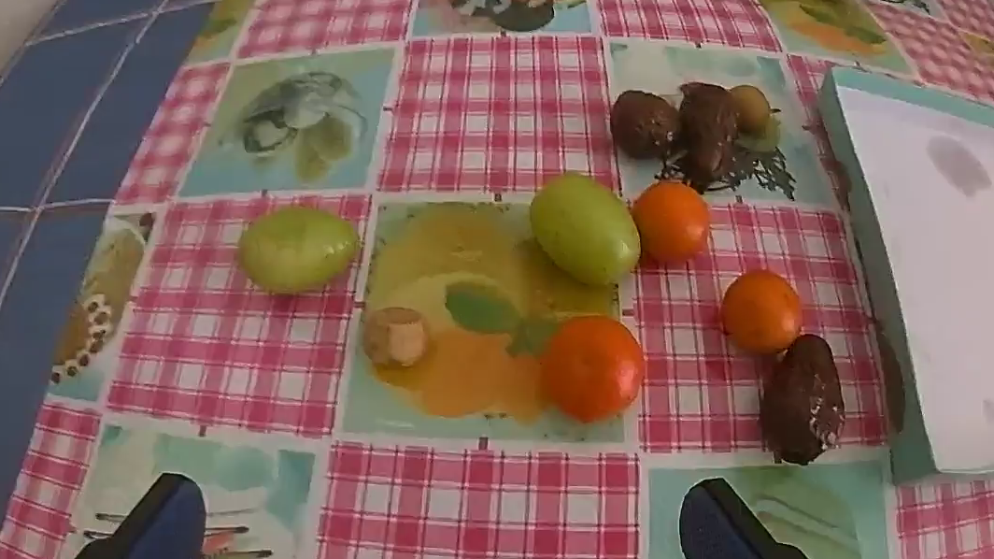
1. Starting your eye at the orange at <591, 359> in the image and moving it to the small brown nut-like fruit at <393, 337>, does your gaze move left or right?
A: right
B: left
B
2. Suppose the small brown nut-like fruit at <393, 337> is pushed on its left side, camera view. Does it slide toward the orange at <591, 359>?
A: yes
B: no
A
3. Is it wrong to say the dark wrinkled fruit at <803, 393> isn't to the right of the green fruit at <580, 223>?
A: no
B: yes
B
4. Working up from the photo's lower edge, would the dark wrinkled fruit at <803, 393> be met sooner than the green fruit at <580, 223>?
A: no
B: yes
B
